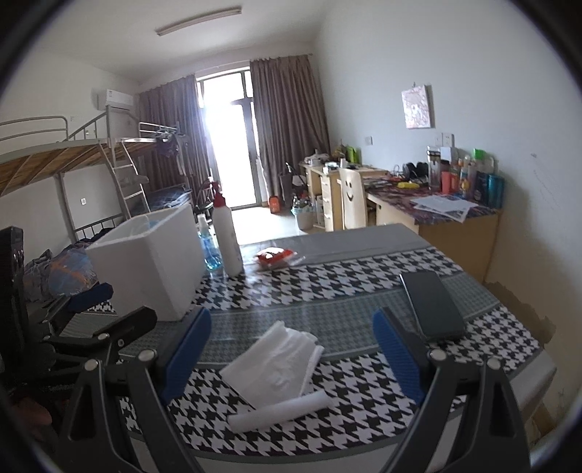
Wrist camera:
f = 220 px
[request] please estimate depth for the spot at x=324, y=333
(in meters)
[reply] 0.29 meters
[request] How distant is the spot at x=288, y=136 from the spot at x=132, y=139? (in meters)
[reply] 2.52 meters
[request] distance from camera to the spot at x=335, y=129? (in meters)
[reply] 3.03 meters
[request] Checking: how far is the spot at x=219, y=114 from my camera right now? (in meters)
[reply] 3.34 meters
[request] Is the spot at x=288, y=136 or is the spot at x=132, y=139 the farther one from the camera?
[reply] the spot at x=288, y=136
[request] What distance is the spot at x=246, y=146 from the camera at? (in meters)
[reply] 3.64 meters
